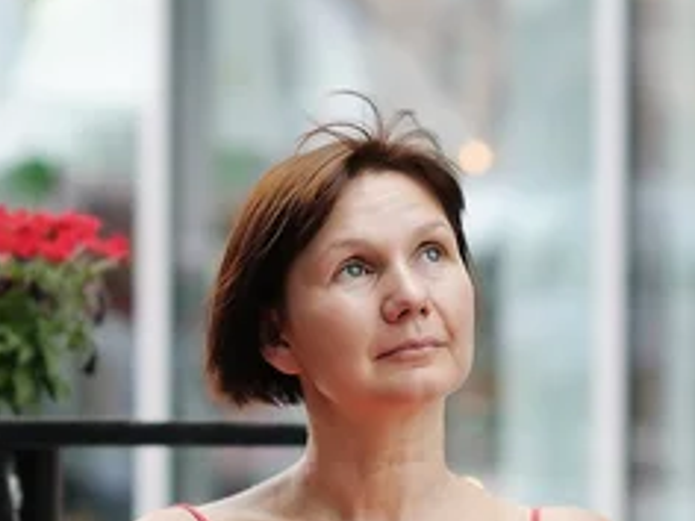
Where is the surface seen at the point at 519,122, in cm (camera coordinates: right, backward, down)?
(44, -1251, -35)

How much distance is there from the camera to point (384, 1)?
1272 centimetres

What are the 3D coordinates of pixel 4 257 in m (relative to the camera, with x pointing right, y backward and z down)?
(-0.50, -7.19, 0.00)

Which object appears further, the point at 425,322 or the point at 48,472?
the point at 48,472

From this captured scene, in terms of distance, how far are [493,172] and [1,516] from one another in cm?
714

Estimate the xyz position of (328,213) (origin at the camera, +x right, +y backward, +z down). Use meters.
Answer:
(-0.02, -4.30, -0.04)

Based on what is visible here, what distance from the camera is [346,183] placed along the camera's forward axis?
4311mm

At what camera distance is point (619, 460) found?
1243 centimetres

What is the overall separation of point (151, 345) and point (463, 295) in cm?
892

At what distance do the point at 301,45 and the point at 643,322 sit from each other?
124cm

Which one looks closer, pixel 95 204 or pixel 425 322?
pixel 425 322

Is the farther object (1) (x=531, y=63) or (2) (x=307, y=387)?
(1) (x=531, y=63)

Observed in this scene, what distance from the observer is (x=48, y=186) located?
13.3 meters

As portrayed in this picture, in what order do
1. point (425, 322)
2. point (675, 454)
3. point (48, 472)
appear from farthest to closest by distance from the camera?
point (675, 454)
point (48, 472)
point (425, 322)

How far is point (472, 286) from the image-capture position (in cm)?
437

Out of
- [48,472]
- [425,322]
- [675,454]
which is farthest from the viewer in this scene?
[675,454]

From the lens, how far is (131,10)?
13.2 meters

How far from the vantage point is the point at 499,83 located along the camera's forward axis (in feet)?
41.1

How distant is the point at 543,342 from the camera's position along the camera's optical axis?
1254 cm

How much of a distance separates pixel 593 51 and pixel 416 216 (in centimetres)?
813

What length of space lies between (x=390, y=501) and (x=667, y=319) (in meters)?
8.07

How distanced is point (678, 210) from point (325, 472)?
8.03 metres

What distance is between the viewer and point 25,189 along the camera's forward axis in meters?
13.3
